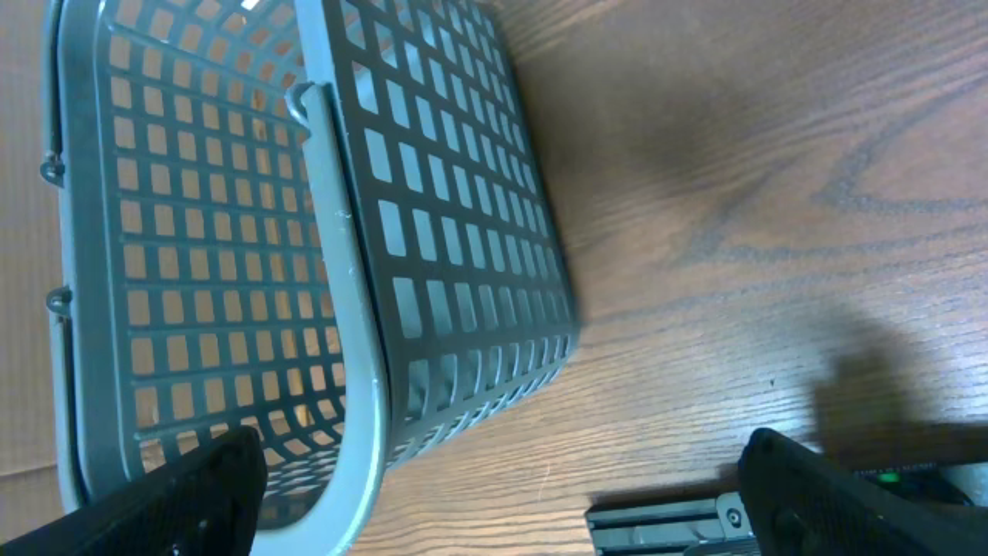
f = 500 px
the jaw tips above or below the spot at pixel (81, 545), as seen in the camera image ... Above.
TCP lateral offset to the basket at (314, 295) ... 15.5 cm left.
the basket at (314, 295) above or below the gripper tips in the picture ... Above.
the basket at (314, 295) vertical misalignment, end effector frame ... 12.6 cm down.
